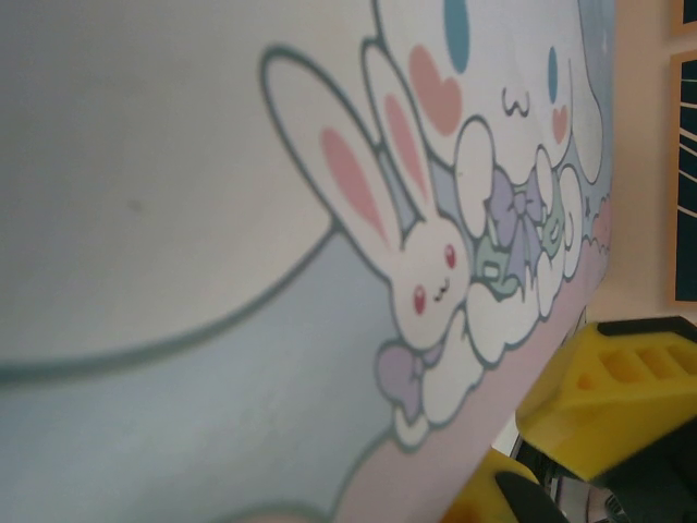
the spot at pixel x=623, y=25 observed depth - 20.6 inches
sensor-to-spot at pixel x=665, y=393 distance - 4.4 inches
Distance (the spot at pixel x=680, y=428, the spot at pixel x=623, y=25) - 22.6 inches
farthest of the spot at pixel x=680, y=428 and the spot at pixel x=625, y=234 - the spot at pixel x=625, y=234
